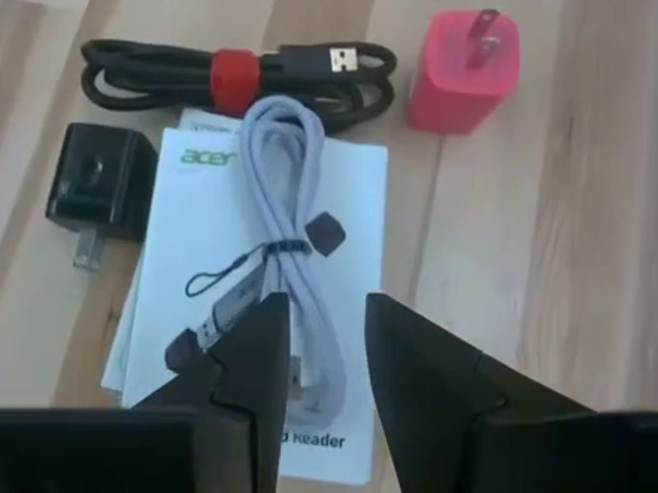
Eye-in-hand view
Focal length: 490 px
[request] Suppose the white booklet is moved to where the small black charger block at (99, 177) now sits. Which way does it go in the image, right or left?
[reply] left
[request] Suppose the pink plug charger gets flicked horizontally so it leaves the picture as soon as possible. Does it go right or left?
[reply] right
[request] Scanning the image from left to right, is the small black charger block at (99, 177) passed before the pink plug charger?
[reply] yes
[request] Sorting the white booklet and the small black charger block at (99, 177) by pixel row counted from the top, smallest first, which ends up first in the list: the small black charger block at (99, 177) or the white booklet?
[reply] the small black charger block
